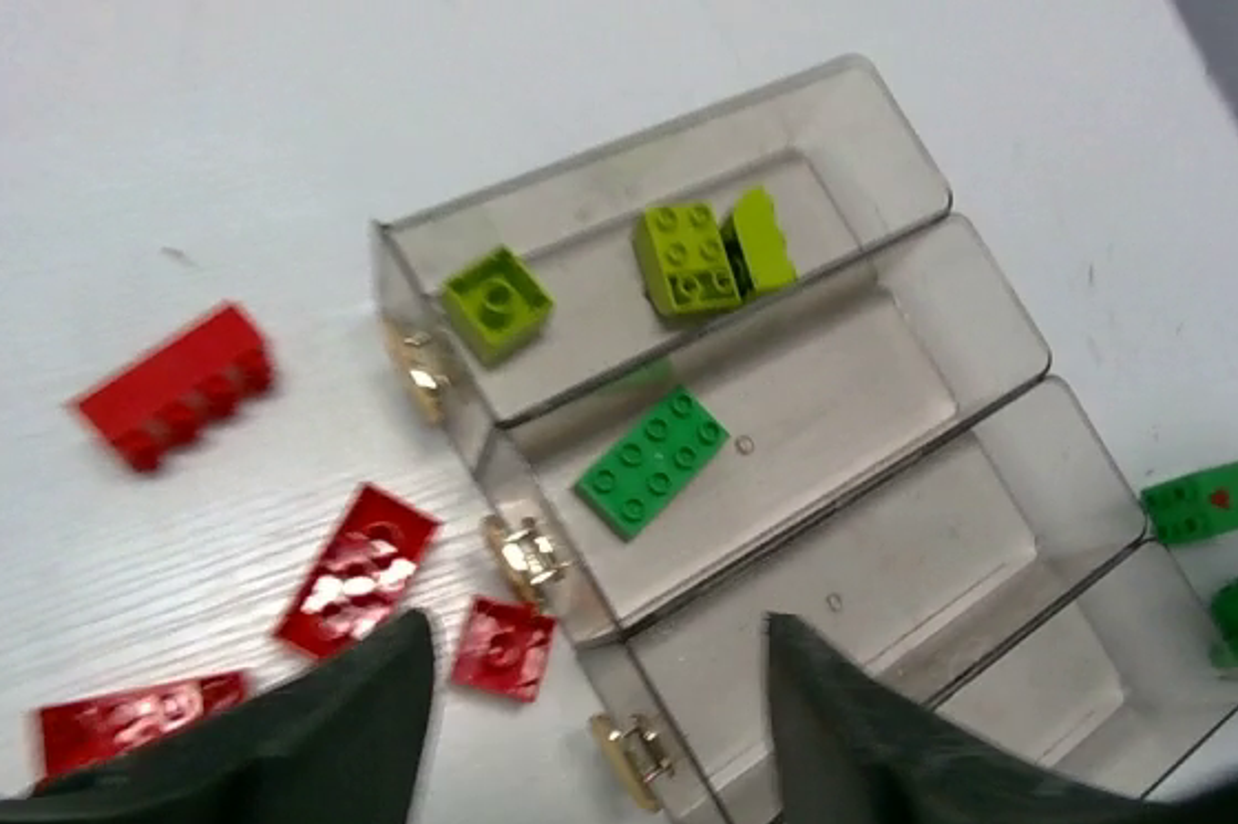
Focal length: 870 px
Seen from the camera, the green plate at column 653, row 460 lies at a depth of 35 centimeters.
Seen from the camera, the containers at column 823, row 173 lies at a depth of 42 centimeters.
From the image, the width of the green plate at column 653, row 460 is estimated at 3 centimeters.
